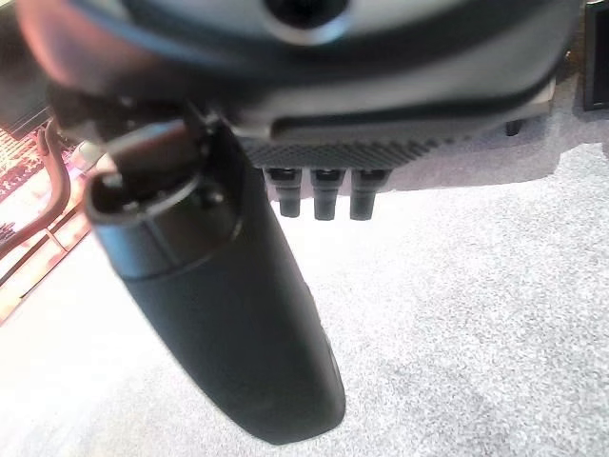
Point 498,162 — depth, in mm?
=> 603 mm
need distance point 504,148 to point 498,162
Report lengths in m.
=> 0.045 m
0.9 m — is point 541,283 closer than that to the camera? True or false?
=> True
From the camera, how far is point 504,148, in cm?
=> 61.8 cm
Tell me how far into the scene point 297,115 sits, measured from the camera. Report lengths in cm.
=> 6.7 cm
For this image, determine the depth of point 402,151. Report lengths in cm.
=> 8.2 cm
